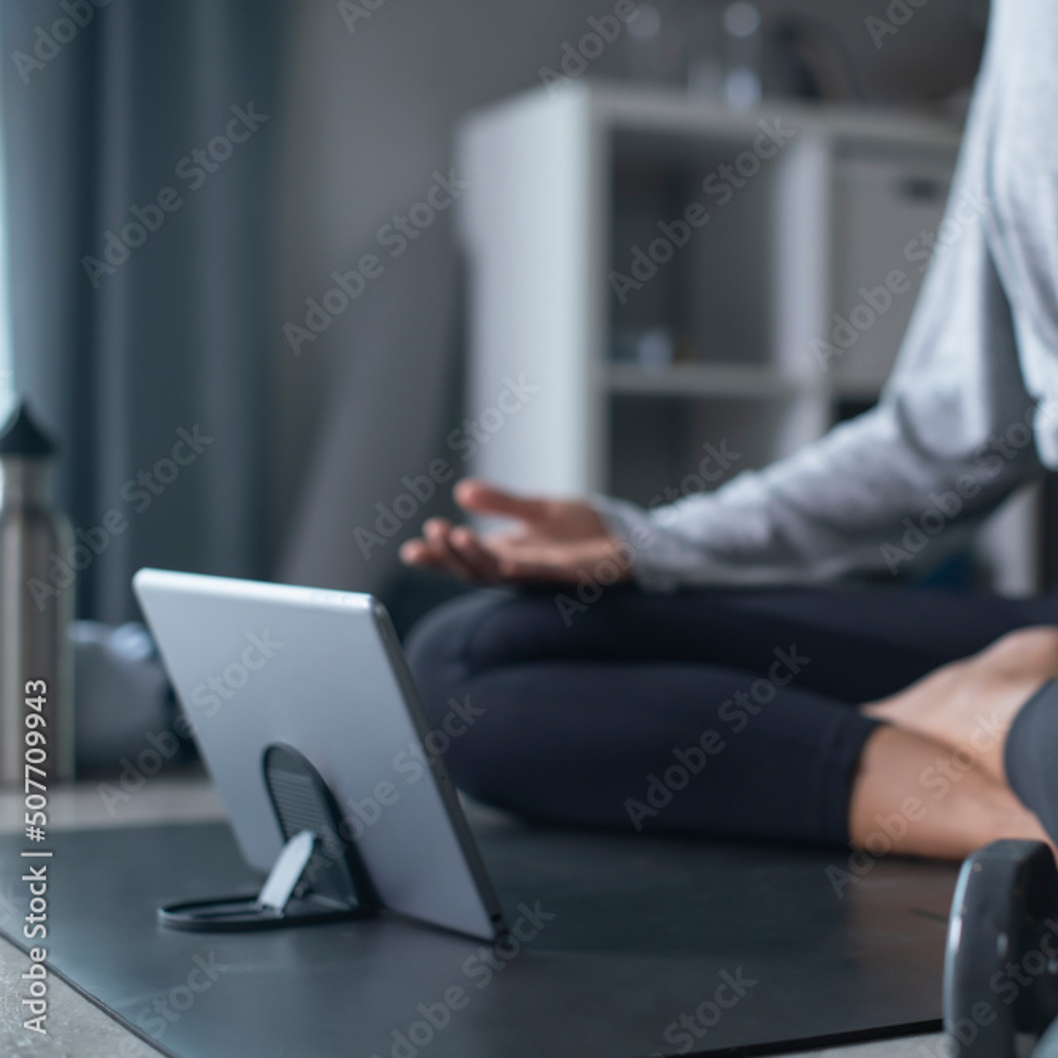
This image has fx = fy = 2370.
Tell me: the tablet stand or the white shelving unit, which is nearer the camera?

the tablet stand

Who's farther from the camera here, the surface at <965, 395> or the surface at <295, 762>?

the surface at <965, 395>

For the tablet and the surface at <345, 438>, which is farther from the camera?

the surface at <345, 438>

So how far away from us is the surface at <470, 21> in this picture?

2.90 meters

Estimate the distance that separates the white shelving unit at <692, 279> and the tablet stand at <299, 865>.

1.74 meters

